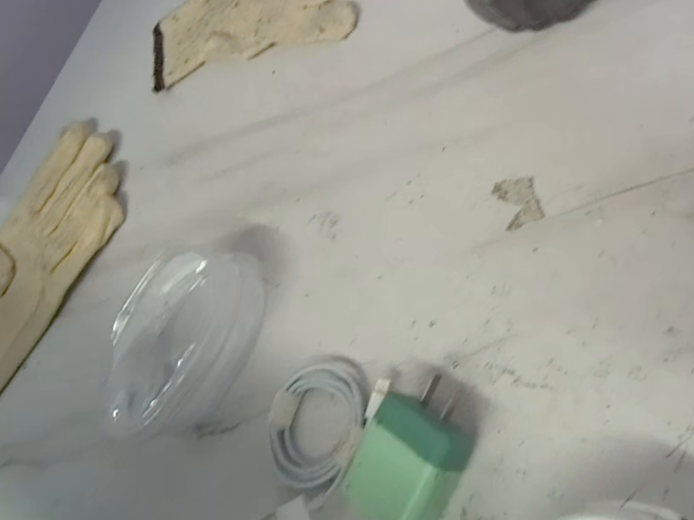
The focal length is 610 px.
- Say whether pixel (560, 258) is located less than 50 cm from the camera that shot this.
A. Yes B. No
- A
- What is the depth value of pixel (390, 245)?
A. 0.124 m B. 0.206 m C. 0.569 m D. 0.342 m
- D
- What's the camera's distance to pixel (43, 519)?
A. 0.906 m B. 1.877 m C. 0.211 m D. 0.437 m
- D
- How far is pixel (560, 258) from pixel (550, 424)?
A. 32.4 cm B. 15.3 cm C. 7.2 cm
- C
